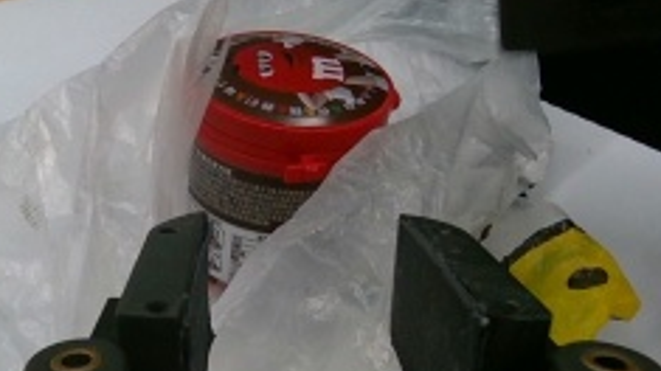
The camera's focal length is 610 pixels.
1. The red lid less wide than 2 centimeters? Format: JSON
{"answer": false}
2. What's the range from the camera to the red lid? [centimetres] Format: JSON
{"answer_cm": 17.5}
